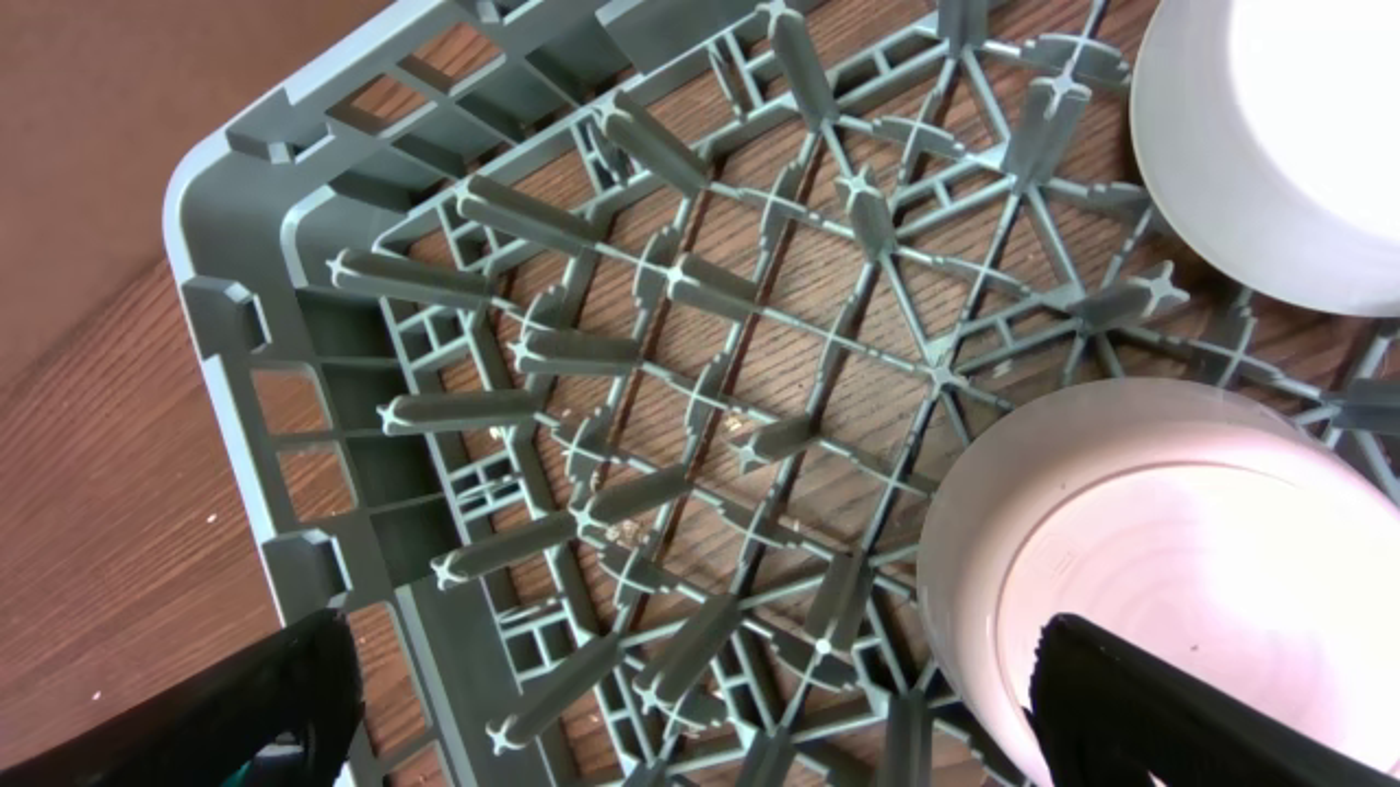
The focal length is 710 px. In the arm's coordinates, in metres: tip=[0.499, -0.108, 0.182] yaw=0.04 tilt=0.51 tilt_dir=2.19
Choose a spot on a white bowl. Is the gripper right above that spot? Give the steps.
White bowl: at (1265, 108)
Where the gripper would land: (838, 479)
Error right in the image ≈ 0.103 m
Error up in the image ≈ 0.098 m
Image right, in the arm's axes = (cos(yaw), sin(yaw)) = (cos(0.04), sin(0.04)) = (0.999, 0.040)
Image up, in the arm's axes = (-sin(yaw), cos(yaw)) = (-0.040, 0.999)
Move = error right × image right + error up × image up = 0.103 × (0.999, 0.040) + 0.098 × (-0.040, 0.999) = (0.099, 0.102) m
Target = tip + move = (0.499, -0.108) + (0.099, 0.102) = (0.598, -0.006) m
Distance to move = √(0.099² + 0.102²) = 0.142 m
Lined up (within 0.02 m)? 0.142 ≥ 0.02, so no
